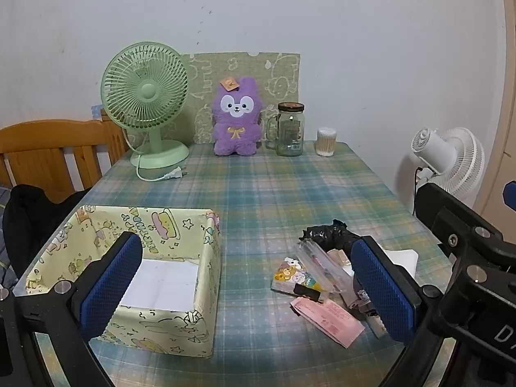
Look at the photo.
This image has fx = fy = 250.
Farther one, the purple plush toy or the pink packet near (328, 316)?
the purple plush toy

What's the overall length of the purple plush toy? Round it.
0.18 m

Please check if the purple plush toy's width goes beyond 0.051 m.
yes

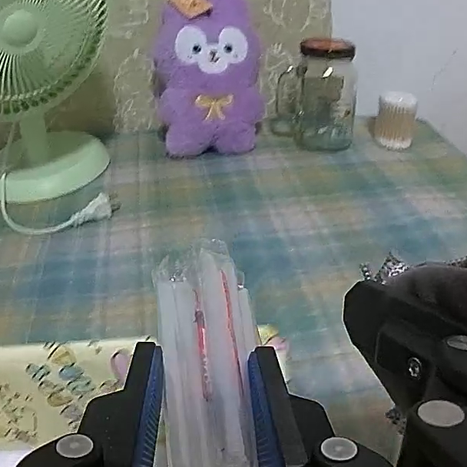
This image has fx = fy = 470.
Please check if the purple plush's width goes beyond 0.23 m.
no

